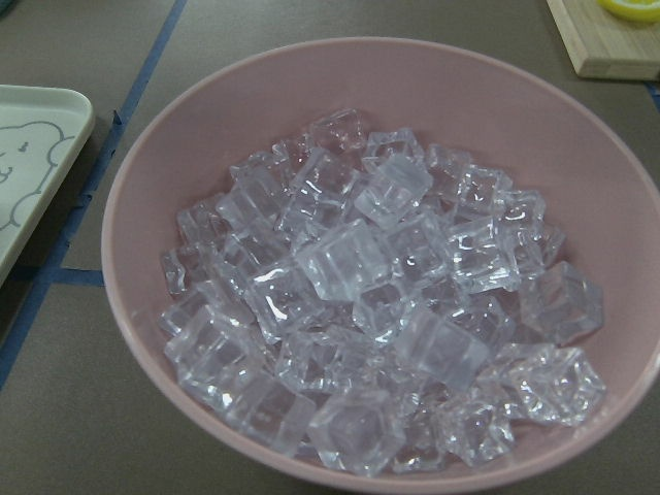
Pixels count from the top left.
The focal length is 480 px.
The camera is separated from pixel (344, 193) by 0.223 metres.
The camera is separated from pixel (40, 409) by 0.222 metres.
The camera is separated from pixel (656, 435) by 0.220 metres.
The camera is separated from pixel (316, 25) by 0.418 metres.
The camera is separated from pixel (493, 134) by 0.237 metres.
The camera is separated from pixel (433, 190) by 0.228 metres.
